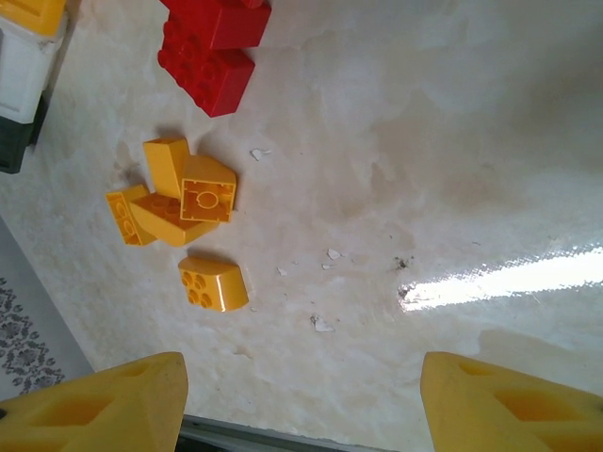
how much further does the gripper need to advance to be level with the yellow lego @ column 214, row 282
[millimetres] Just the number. 156
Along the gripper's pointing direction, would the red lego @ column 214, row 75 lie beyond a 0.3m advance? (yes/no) no
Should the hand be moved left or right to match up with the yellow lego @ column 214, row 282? left
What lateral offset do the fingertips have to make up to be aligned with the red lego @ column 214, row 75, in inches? left 1.7
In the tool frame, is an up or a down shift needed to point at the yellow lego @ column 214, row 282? down
